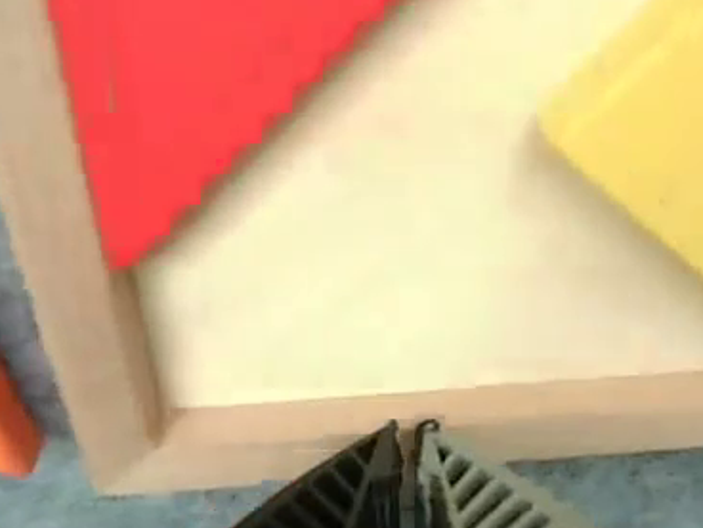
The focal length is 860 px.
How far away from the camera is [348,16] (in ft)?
0.298

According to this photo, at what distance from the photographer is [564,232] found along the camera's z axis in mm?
111

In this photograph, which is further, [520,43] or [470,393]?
[470,393]

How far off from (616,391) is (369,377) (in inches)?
1.43

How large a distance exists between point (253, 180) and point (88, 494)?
67 mm

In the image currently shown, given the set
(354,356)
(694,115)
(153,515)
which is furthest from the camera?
(153,515)

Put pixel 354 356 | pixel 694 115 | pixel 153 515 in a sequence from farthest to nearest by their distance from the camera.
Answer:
pixel 153 515 > pixel 354 356 > pixel 694 115

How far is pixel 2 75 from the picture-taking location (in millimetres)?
91

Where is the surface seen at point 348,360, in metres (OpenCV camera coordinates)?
(0.000, 0.014, 0.122)

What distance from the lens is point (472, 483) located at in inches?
4.24

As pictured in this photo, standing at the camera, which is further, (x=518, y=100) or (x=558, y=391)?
(x=558, y=391)

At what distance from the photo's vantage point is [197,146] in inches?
3.85

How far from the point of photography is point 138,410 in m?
0.117

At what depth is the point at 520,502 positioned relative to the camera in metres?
0.102

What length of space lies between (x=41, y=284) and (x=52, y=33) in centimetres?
3.0

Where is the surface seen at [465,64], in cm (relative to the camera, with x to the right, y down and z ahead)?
(1.3, -2.2, 9.7)

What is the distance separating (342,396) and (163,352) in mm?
26

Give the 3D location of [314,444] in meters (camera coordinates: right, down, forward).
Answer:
(-0.005, 0.026, 0.122)

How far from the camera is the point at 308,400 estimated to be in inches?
4.93

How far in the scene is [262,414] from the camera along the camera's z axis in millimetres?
124

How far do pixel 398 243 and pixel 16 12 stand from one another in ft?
0.160
